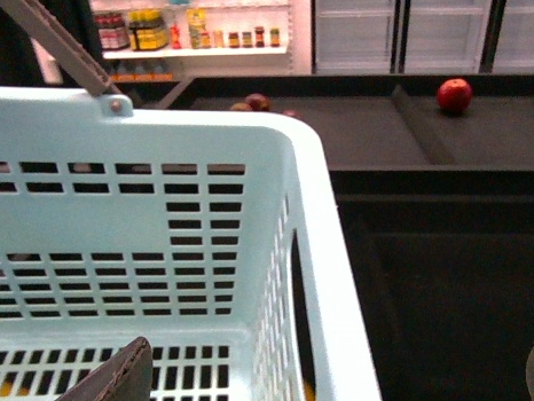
The arm's lateral step to align the jaws with the basket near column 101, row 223 is 146 millimetres left.
The gripper's remaining advance to be level with the basket is 204 millimetres.
